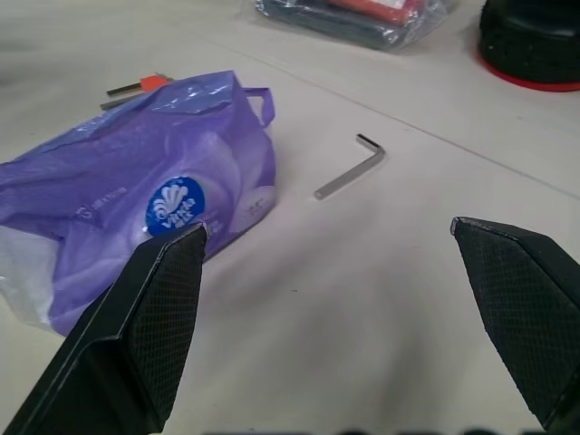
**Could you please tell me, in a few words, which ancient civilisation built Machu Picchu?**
The Inca civilisation

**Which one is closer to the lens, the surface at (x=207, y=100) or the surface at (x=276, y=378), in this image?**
the surface at (x=276, y=378)

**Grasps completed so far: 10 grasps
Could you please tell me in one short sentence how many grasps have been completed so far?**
So far, 10 grasps have been completed.

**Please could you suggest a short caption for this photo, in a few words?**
Robot gripper above a cluttered white table

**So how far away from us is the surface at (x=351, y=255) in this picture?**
196 millimetres

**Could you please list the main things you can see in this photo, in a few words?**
Purple plastic bag, hex key, clear plastic package, black round object, gripper fingers

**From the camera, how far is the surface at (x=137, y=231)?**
147 millimetres

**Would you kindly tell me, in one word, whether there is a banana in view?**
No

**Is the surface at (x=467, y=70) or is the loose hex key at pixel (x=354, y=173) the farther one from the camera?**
the surface at (x=467, y=70)

